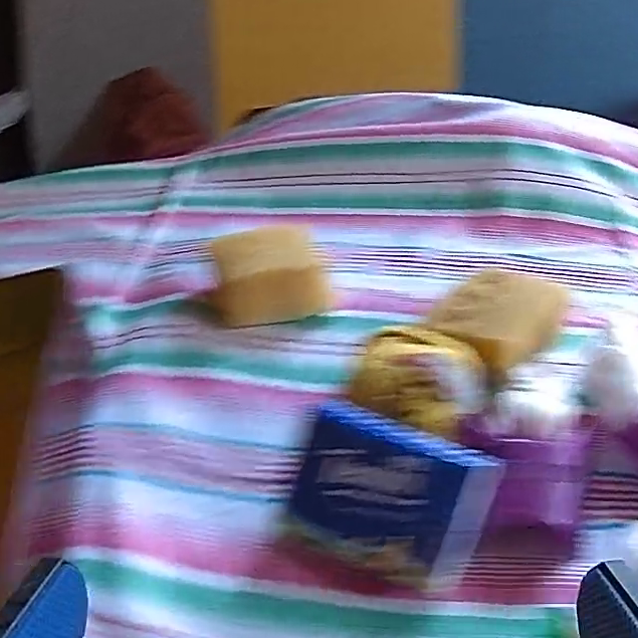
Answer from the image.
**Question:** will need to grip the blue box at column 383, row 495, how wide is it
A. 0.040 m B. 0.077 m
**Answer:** B

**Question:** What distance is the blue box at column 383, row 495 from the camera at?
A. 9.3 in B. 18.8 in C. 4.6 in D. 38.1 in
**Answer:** A

